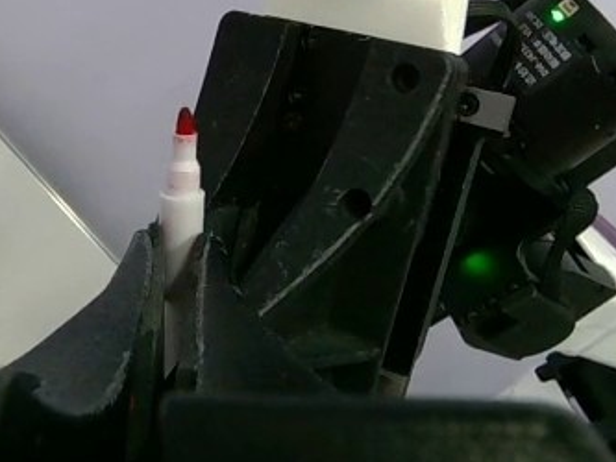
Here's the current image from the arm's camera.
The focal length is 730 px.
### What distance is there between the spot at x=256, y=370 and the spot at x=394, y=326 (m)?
about 0.124 metres

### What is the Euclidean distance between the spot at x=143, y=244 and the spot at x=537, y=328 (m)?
about 0.221 metres

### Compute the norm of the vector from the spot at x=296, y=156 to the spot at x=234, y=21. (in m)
about 0.041 metres

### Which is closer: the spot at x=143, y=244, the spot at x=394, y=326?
the spot at x=143, y=244

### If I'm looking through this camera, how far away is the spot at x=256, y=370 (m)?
about 0.082 metres

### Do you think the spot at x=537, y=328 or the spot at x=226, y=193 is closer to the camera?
the spot at x=226, y=193

